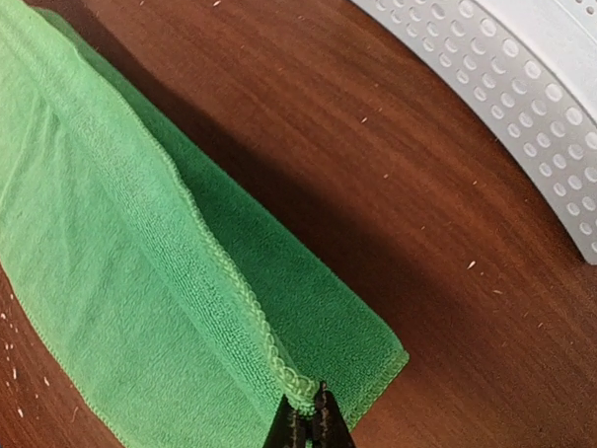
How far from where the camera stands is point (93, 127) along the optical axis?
19.4cm

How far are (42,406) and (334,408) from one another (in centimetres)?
23.8

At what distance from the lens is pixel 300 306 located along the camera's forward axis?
6.79 inches

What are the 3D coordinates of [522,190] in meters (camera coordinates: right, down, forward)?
(0.142, -0.021, 0.179)

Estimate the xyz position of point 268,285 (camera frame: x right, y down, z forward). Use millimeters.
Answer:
(-16, 33, 175)

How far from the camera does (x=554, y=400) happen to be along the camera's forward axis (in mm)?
150

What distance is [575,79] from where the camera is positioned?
4.10 inches

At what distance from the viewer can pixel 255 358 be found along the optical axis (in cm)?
16.5

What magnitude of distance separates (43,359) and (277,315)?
0.594 ft

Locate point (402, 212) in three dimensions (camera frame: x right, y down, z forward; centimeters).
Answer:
(5.8, -0.6, 18.2)

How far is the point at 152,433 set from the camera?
0.16 metres

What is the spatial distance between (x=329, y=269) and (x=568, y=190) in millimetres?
148

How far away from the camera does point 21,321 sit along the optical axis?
0.19 meters

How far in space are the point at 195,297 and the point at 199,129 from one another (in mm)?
104

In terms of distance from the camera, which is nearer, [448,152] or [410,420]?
[410,420]

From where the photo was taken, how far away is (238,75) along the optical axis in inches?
8.19

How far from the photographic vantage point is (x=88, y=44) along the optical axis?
23.1cm

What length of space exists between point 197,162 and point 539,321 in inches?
9.14

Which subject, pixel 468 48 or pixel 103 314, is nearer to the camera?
pixel 468 48

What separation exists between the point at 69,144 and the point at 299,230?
0.18 m
